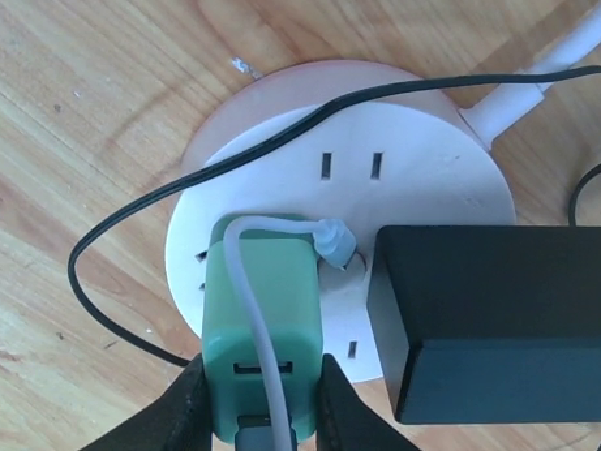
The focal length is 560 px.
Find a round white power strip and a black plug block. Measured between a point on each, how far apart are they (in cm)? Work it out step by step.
Round white power strip: at (390, 167), depth ≈ 13.9 cm
Black plug block: at (542, 327), depth ≈ 11.9 cm
Difference in the image plane ≈ 4.8 cm
Depth difference = 13.9 - 11.9 = 2.0 cm
Total distance = sqrt(difference in the image plane^2 + depth difference^2) = sqrt(4.8^2 + 2.0^2) = 5.2 cm
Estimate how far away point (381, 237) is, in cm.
14.3
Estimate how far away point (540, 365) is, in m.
0.121
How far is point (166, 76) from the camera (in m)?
0.151
